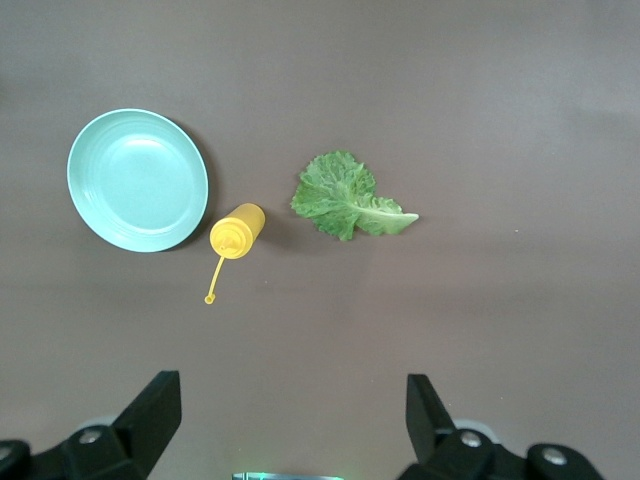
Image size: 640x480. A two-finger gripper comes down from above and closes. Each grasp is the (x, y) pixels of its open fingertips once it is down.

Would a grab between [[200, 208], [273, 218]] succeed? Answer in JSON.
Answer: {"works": false, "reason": "slips"}

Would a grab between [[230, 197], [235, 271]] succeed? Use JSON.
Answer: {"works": true}

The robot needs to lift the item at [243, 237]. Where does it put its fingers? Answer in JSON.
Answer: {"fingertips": [[213, 212], [255, 256]]}

